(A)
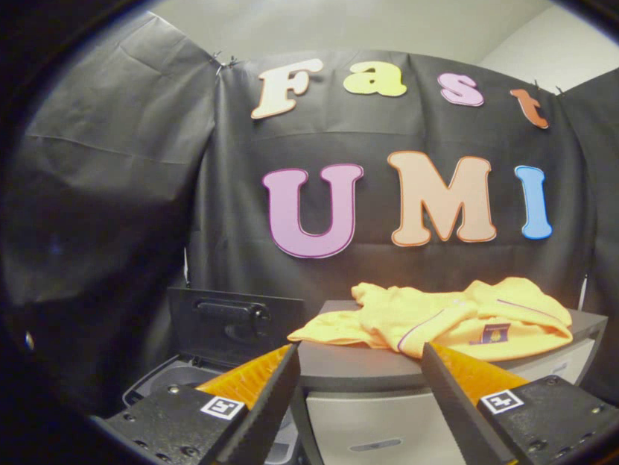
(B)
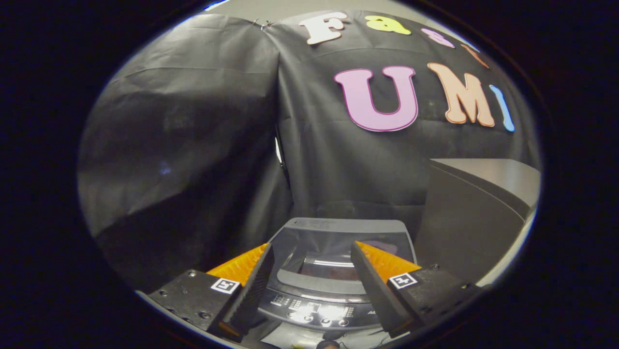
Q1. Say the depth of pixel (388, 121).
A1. about 25.7 cm

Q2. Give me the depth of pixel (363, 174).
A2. about 30.2 cm

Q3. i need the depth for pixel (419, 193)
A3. about 27.7 cm

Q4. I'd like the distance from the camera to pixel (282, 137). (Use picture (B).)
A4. about 32.5 cm

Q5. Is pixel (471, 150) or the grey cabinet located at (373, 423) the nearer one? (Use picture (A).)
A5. the grey cabinet located at (373, 423)

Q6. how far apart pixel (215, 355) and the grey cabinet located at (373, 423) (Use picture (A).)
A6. about 48.1 cm

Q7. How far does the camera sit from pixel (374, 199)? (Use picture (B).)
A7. about 30.8 cm

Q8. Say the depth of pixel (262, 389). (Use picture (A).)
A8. about 8.6 cm

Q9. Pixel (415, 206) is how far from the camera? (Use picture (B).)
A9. about 28.7 cm

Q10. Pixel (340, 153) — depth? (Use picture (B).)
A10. about 30.5 cm

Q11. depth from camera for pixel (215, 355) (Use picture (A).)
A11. about 48.7 cm

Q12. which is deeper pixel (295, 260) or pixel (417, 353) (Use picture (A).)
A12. pixel (295, 260)

